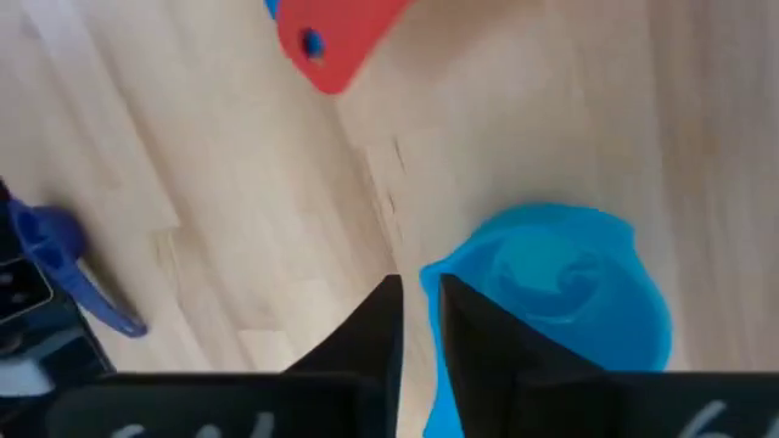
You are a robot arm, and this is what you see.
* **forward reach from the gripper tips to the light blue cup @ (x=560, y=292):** 2.3 centimeters.
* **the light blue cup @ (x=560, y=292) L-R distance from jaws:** 5.1 centimeters to the right.
